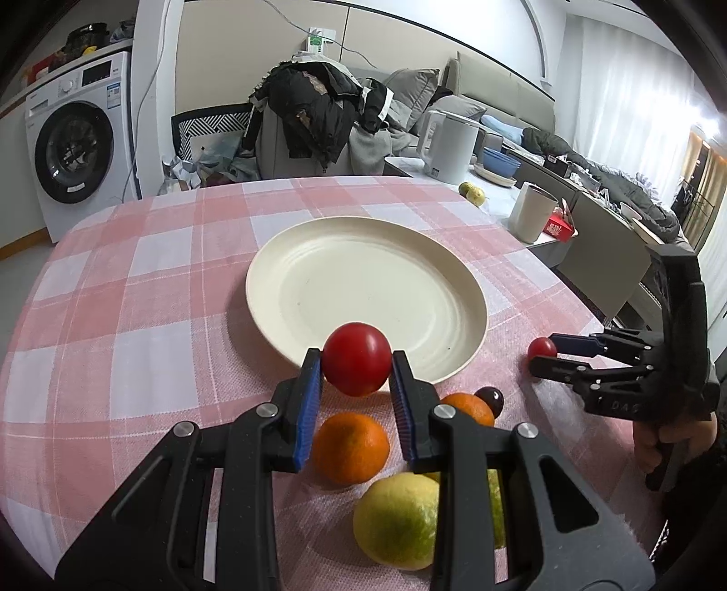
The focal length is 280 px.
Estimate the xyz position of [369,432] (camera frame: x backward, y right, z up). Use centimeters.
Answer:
(-14.6, 0.7, -8.4)

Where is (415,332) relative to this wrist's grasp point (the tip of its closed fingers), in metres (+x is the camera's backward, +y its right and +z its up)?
(-0.118, 0.054, -0.007)

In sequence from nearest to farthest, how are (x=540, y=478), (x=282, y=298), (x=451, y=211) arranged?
(x=540, y=478) < (x=282, y=298) < (x=451, y=211)

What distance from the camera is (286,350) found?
0.202 meters

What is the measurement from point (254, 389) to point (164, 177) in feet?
5.039

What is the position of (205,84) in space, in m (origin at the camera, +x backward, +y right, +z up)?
(-1.212, -0.943, 1.262)

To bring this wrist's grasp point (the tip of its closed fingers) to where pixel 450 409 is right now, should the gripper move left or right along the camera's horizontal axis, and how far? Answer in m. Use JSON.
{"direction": "right", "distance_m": 0.029}

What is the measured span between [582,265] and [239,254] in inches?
54.17

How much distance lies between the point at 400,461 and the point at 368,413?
4.4 cm

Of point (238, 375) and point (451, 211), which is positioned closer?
point (238, 375)

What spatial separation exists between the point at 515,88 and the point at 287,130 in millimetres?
2626

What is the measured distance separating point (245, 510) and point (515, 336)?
0.298 metres

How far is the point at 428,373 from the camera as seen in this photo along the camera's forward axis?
0.207 m

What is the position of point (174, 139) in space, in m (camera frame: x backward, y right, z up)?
(-1.362, -1.195, 0.967)

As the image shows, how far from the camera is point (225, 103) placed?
4.487ft

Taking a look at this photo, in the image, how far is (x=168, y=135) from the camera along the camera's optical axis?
1.202m

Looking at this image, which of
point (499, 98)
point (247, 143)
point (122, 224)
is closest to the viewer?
point (122, 224)

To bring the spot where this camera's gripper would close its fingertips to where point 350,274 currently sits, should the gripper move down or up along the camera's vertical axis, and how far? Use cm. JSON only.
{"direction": "up", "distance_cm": 4.8}

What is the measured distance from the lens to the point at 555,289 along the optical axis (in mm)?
349

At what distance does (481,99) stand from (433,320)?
8.949 ft

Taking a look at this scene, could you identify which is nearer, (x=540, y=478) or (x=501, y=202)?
(x=540, y=478)

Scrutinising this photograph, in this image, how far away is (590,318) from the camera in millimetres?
308

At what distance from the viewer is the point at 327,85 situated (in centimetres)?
101.3

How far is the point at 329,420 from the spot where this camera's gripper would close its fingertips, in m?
0.053

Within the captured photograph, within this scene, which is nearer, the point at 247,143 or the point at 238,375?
the point at 238,375

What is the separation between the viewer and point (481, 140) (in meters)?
1.485

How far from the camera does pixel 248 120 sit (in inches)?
60.17
